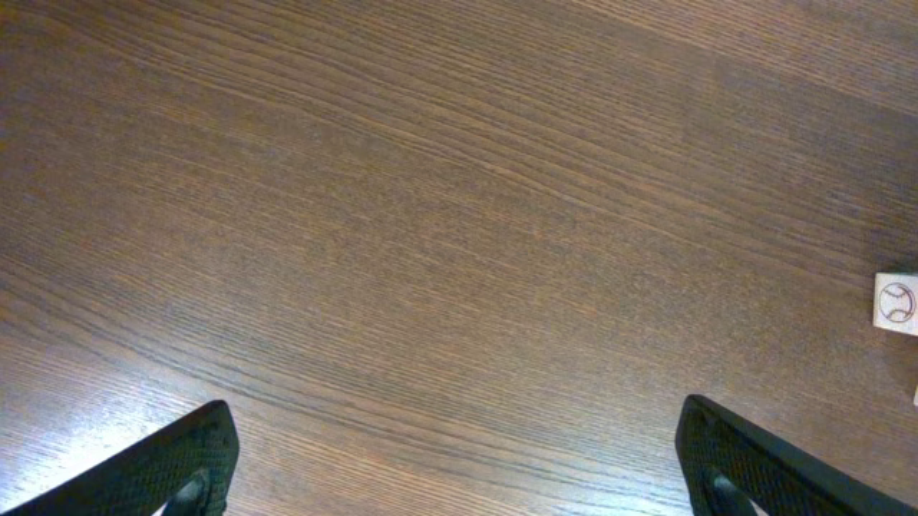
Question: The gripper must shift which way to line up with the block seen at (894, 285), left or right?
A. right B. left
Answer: A. right

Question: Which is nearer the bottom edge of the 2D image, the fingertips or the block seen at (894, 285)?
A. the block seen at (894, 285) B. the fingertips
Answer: B. the fingertips

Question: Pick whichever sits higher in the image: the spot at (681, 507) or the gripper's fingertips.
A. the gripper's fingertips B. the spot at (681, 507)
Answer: A. the gripper's fingertips

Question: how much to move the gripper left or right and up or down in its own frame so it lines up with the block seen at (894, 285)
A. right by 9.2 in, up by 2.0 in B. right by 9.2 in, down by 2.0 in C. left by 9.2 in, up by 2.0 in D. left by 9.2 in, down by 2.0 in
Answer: B. right by 9.2 in, down by 2.0 in

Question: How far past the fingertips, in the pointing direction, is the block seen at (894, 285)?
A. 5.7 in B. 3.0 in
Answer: A. 5.7 in

